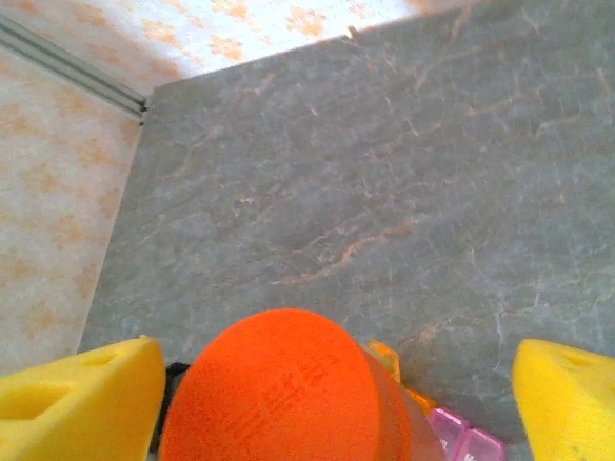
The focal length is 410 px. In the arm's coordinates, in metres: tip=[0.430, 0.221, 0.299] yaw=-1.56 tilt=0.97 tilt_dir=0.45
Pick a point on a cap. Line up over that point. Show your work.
Cap: at (276, 387)
Going straight down, the gripper lands at: (339, 359)
Offset right in the image ≈ -0.008 m
Offset up in the image ≈ -0.005 m
Image right, in the arm's axes = (cos(yaw), sin(yaw)) = (cos(-1.56), sin(-1.56)) = (0.011, -1.000)
Image up, in the arm's axes = (-sin(yaw), cos(yaw)) = (1.000, 0.011)
Move = offset right × image right + offset up × image up = -0.008 × (0.011, -1.000) + (-0.005) × (1.000, 0.011) = (-0.005, 0.008) m
Target = tip + move = (0.430, 0.221) + (-0.005, 0.008) = (0.425, 0.229) m
Distance to move = √((-0.005)² + 0.008²) = 0.009 m
Already lined up (within 0.02 m)? 0.009 < 0.02, so yes
